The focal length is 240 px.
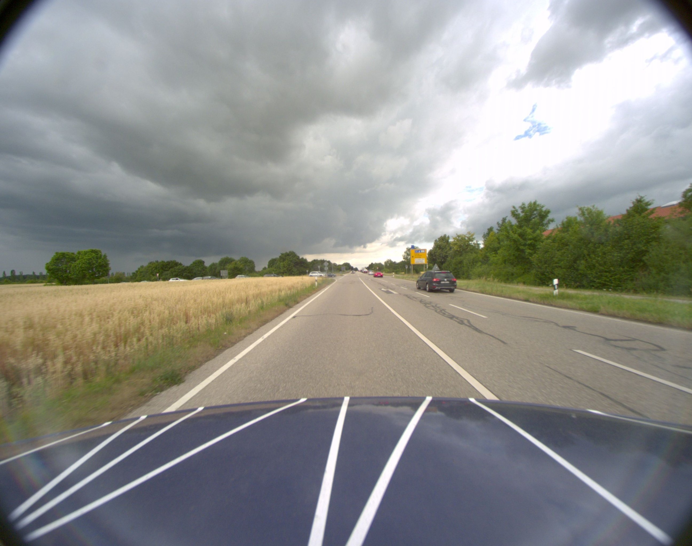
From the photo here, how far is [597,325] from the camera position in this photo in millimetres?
7261

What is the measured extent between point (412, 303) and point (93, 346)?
1099 cm

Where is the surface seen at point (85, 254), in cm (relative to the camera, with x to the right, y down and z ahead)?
(-5372, -437, 4986)

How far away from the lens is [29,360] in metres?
3.72

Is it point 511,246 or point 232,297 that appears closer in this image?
point 232,297

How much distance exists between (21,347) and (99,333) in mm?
858

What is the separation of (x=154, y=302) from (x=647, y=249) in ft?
76.8

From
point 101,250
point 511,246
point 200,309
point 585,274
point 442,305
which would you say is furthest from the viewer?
point 101,250

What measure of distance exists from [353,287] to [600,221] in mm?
19907

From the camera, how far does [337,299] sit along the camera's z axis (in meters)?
14.2

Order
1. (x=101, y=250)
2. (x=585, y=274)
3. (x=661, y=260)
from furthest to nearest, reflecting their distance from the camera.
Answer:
1. (x=101, y=250)
2. (x=585, y=274)
3. (x=661, y=260)

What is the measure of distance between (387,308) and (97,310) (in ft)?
29.8

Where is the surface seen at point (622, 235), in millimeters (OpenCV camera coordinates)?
(16539, -2430, 14615)

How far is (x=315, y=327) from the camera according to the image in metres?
7.17

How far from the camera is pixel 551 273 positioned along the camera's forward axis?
1914 cm

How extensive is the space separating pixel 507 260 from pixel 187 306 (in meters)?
28.9

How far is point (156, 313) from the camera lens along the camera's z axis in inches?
247

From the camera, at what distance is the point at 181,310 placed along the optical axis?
6901 millimetres

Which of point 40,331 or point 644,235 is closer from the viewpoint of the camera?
point 40,331

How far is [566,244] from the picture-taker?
18.9 meters

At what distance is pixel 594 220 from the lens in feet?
61.0

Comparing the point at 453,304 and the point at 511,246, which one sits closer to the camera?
the point at 453,304

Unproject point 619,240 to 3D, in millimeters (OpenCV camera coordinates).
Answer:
(16515, -2108, 14756)
